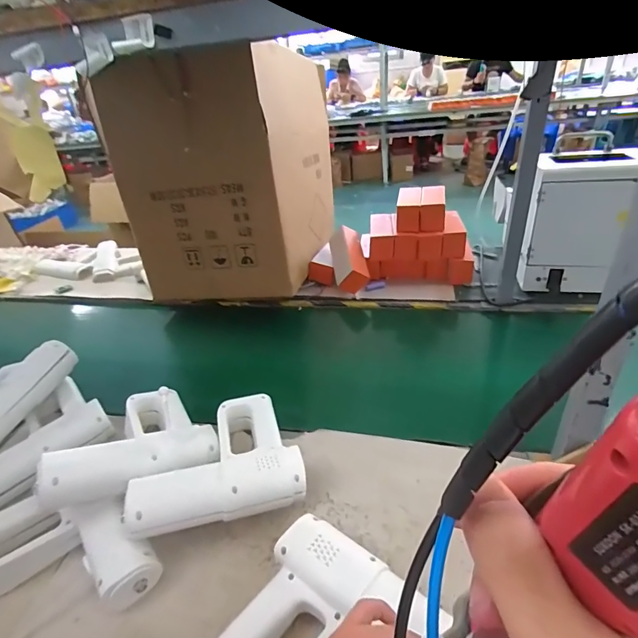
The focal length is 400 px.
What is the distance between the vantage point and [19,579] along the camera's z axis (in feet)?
1.580

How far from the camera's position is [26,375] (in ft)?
2.198

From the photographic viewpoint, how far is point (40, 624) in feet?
1.457

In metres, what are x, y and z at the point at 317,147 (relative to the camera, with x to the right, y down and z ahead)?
(-0.004, -0.481, 1.128)

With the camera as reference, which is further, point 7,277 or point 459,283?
point 7,277

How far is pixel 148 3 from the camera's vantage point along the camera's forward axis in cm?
37.2

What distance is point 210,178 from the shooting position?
0.859 meters

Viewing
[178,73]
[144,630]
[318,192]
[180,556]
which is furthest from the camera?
[318,192]

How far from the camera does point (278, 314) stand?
1.025m

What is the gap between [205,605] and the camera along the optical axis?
44.6 centimetres

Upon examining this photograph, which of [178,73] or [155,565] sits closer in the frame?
[155,565]

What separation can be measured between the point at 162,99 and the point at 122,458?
0.680m

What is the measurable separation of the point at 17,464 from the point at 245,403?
334mm

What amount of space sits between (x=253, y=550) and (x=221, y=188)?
687mm

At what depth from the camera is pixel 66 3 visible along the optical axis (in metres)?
0.387

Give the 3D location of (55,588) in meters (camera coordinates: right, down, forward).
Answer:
(-0.304, 0.312, 0.464)

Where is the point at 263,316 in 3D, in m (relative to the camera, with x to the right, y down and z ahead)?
(-0.144, -0.006, 1.040)

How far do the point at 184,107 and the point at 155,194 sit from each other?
0.191m

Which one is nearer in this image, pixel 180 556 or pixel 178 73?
pixel 180 556

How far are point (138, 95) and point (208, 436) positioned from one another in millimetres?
682

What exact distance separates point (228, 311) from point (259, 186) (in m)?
0.357

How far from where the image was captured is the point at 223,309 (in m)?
1.062

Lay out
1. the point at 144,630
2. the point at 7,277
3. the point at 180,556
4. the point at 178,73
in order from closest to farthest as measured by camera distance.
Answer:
the point at 144,630 < the point at 180,556 < the point at 178,73 < the point at 7,277
